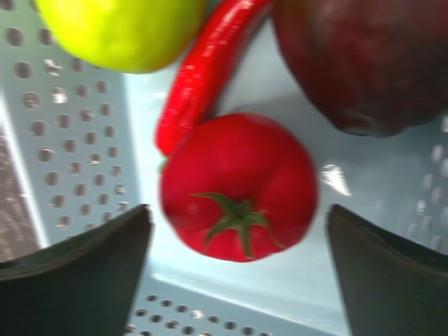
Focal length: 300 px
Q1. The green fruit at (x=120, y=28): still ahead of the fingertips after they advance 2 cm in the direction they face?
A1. yes

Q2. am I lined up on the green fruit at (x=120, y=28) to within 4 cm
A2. no

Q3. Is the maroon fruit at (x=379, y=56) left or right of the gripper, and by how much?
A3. right 4.6 cm

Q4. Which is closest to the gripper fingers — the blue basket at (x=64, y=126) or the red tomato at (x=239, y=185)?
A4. the red tomato

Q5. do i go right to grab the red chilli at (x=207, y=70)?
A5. no

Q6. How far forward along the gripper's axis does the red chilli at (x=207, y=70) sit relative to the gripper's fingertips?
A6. around 6.1 cm

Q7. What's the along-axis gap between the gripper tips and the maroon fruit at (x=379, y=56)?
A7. around 0.9 cm

